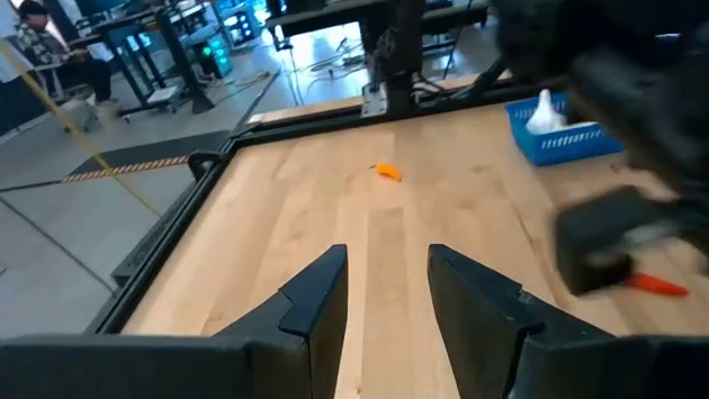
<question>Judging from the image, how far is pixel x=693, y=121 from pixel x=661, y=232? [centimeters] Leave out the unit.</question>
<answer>5.2</answer>
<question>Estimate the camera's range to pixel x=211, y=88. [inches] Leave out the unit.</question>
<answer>171.9</answer>
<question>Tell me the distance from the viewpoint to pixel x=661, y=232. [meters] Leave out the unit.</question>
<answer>0.155</answer>
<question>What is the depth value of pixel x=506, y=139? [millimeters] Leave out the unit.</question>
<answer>590</answer>
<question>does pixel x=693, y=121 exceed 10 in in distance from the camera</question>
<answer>no</answer>
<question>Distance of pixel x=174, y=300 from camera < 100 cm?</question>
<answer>yes</answer>
